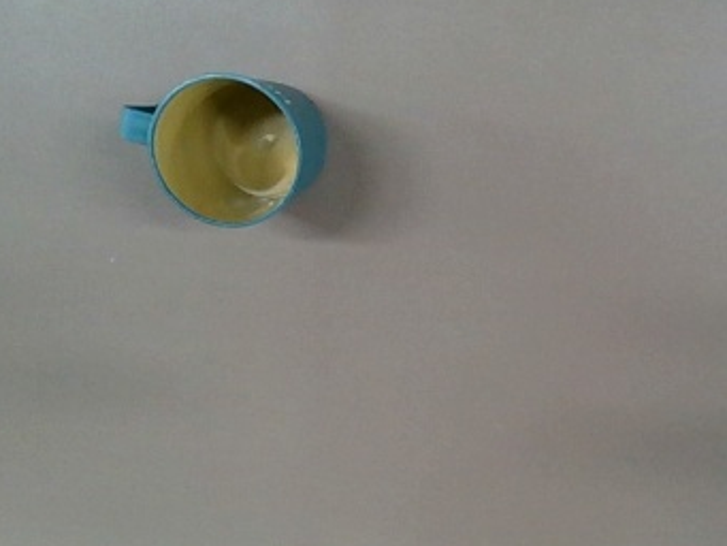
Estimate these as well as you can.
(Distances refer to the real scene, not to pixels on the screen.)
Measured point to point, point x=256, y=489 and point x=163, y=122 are 27.5 cm apart.
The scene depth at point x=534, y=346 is 55.1 cm.
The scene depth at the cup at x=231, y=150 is 54.8 cm.
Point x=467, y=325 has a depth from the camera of 55.4 cm.
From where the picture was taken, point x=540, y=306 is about 54.4 cm away.
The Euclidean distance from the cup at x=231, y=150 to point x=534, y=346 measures 23.7 cm.
